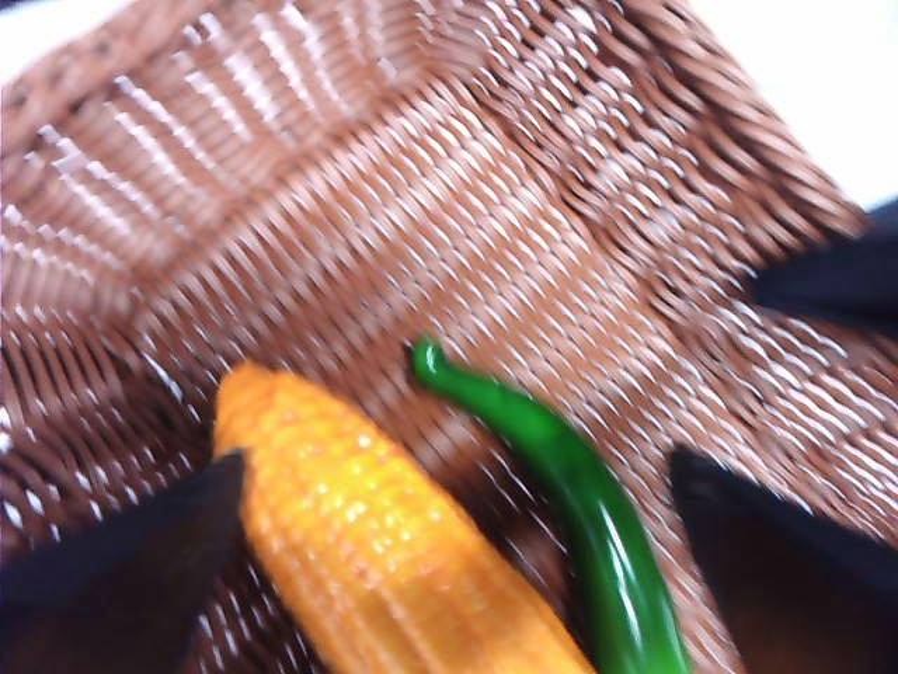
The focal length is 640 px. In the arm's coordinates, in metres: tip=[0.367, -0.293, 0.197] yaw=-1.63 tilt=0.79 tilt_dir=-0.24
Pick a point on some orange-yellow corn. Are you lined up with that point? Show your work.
Orange-yellow corn: at (380, 546)
Spot straight below the gripper: (452, 504)
Gap right in the picture ≈ -0.015 m
Gap up in the picture ≈ -0.010 m
Picture right, in the arm's axes = (cos(yaw), sin(yaw)) = (cos(-1.63), sin(-1.63)) = (-0.059, -0.998)
Picture up, in the arm's axes = (-sin(yaw), cos(yaw)) = (0.998, -0.059)
Move = gap right · picture right + gap up · picture up = -0.015 · (-0.059, -0.998) + (-0.010) · (0.998, -0.059) = (-0.009, 0.016) m
New position = tip + move = (0.367, -0.293) + (-0.009, 0.016) = (0.358, -0.277) m
Distance to move = √((-0.009)² + 0.016²) = 0.018 m
Lined up (within 0.02 m)? 0.018 < 0.02, so yes
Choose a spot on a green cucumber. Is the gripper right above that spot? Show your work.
Green cucumber: at (582, 483)
Spot straight below the gripper: (452, 504)
Gap right in the picture ≈ 0.042 m
Gap up in the picture ≈ 0.013 m
Picture right, in the arm's axes = (cos(yaw), sin(yaw)) = (cos(-1.63), sin(-1.63)) = (-0.059, -0.998)
Picture up, in the arm's axes = (-sin(yaw), cos(yaw)) = (0.998, -0.059)
Move = gap right · picture right + gap up · picture up = 0.042 · (-0.059, -0.998) + 0.013 · (0.998, -0.059) = (0.010, -0.043) m
New position = tip + move = (0.367, -0.293) + (0.010, -0.043) = (0.377, -0.336) m
Distance to move = √(0.010² + (-0.043)²) = 0.044 m
Lined up (within 0.02 m)? 0.044 ≥ 0.02, so no
